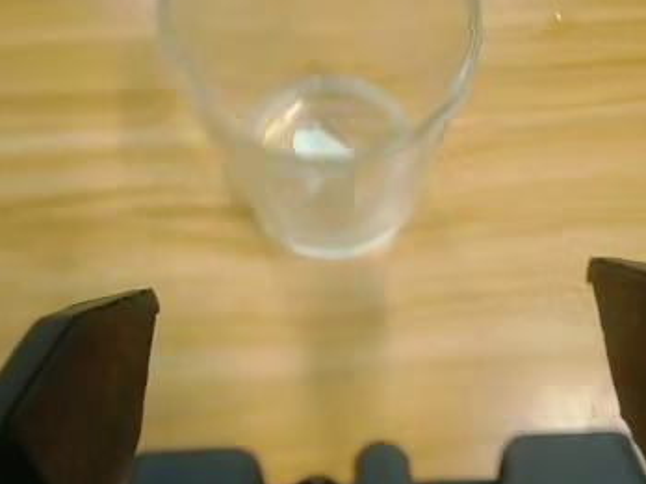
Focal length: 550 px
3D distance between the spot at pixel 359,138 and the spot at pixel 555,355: 0.109 m.
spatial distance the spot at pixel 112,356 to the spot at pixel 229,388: 0.095 m.
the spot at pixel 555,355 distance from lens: 0.190 m.
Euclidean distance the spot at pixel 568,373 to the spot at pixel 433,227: 0.073 m.
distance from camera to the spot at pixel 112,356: 0.101 m.
